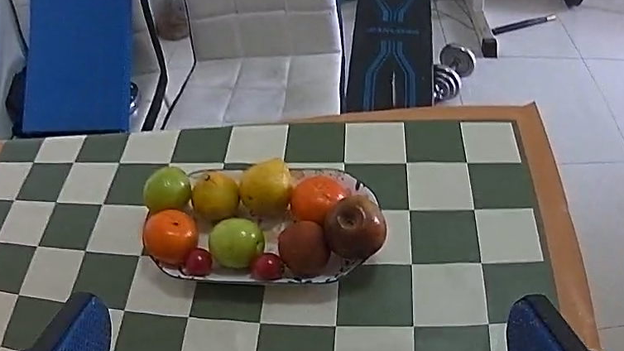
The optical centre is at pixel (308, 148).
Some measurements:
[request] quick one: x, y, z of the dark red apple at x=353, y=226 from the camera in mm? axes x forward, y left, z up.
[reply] [491, -47, -70]
